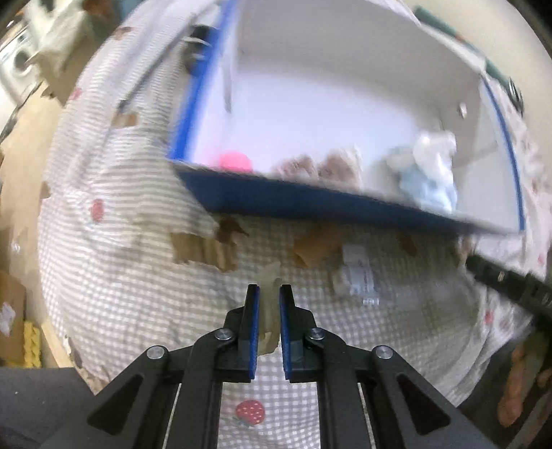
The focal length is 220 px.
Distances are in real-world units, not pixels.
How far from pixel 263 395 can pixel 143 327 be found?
0.107 m

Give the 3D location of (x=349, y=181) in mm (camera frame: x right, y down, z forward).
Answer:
(62, -37, 180)

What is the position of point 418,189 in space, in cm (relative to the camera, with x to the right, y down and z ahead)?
(15.2, -3.9, 20.1)

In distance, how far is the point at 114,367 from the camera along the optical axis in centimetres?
11.7

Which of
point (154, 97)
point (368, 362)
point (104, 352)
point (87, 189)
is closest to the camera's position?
point (368, 362)

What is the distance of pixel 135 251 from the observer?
16.9 cm

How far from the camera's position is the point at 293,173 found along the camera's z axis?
0.202 metres

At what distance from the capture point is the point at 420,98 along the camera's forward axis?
26.0 cm

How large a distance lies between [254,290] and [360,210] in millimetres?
78

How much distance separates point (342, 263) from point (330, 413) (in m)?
0.158

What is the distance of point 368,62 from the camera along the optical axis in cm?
22.1

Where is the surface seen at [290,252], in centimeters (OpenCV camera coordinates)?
(1.3, 2.4, 19.1)

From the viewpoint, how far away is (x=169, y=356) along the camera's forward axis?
0.063 metres

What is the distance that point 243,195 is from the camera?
121 mm

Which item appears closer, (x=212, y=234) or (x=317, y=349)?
(x=317, y=349)

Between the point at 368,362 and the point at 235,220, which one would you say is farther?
the point at 235,220

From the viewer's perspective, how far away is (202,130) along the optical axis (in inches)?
4.11

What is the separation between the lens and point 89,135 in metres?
0.191

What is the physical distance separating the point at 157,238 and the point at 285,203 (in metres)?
0.121

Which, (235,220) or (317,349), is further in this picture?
(235,220)

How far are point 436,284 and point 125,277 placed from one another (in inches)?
12.62

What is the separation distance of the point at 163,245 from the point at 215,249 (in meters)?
0.048

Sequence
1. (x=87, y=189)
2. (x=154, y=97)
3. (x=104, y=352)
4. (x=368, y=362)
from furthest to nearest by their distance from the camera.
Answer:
(x=154, y=97), (x=87, y=189), (x=104, y=352), (x=368, y=362)
